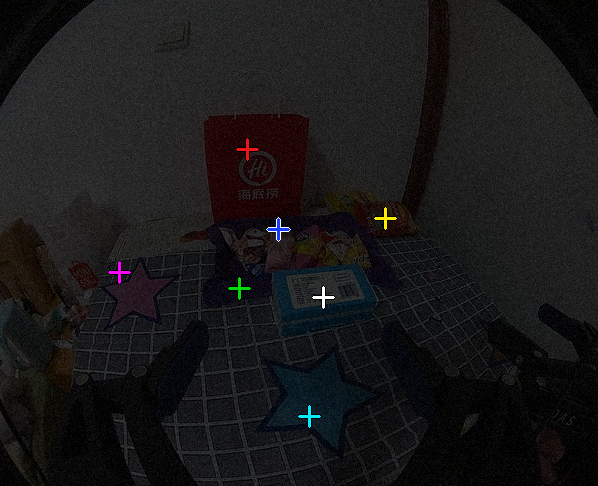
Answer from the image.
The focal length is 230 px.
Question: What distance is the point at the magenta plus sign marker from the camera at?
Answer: Depth: 40.0 centimeters.

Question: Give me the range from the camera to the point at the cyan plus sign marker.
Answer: Roughly 24.5 centimeters.

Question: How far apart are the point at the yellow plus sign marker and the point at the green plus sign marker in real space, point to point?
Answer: That's roughly 41.8 centimeters.

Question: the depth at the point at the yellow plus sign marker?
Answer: The depth is 57.5 centimeters.

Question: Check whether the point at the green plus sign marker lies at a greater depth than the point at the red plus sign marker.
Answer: No.

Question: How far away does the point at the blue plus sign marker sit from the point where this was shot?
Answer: Roughly 55.0 centimeters.

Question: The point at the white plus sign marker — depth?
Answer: 33.9 centimeters from the camera.

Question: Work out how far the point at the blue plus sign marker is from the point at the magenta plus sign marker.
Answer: Approximately 39.4 centimeters.

